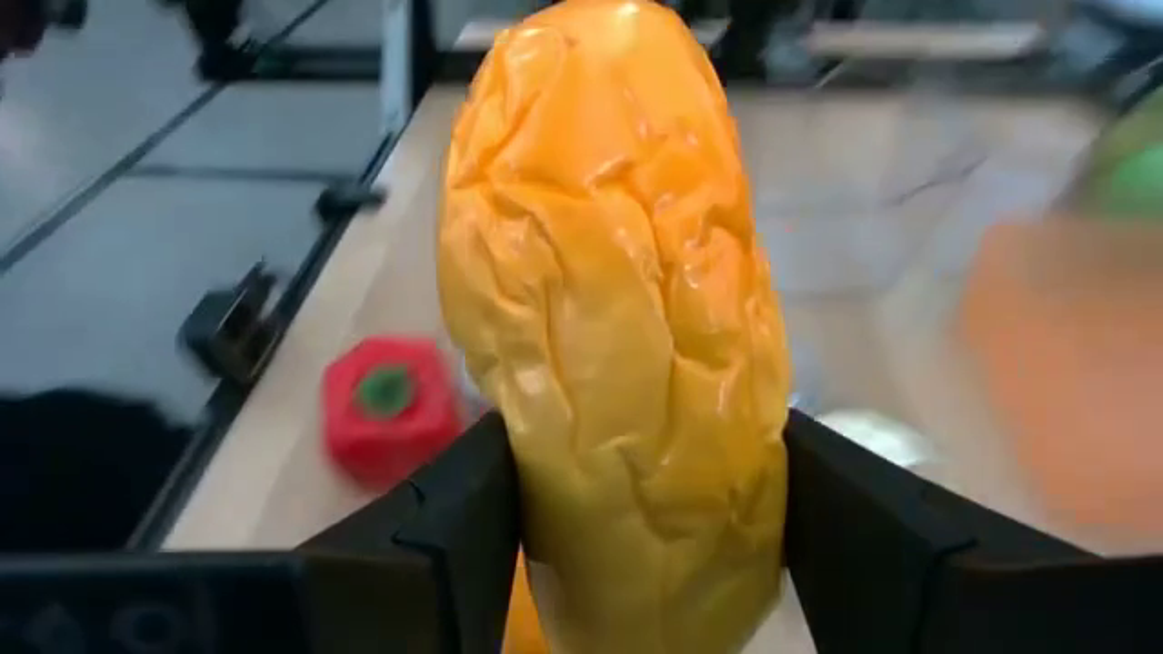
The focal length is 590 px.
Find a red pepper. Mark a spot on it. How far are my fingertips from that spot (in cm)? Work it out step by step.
Where the fingertips would meet: at (641, 430), depth: about 10.9 cm
Red pepper: at (389, 398), depth: about 28.3 cm
Ahead = object depth - fingertip depth = 28.3 - 10.9 = 17.4 cm
Right of the fingertips: about -10.4 cm
Down from the fingertips: about 1.4 cm
Distance = sqrt(ahead^2 + right^2 + down^2) = sqrt(17.4^2 + (-10.4)^2 + 1.4^2) = 20.3 cm
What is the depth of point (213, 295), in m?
0.364
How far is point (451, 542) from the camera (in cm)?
6.2
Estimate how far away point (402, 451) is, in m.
0.280
